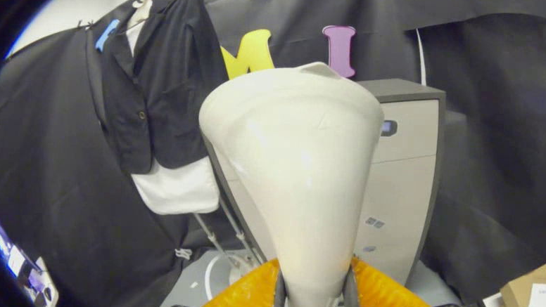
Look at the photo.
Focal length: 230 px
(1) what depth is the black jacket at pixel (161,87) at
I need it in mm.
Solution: 589
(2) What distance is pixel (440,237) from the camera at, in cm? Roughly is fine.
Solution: 83
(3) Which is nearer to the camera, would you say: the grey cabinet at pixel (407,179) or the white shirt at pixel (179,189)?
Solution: grey cabinet
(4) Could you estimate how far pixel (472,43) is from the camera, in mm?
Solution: 416
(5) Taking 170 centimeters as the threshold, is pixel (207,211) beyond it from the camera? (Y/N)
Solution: N
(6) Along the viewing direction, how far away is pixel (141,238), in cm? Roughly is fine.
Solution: 124
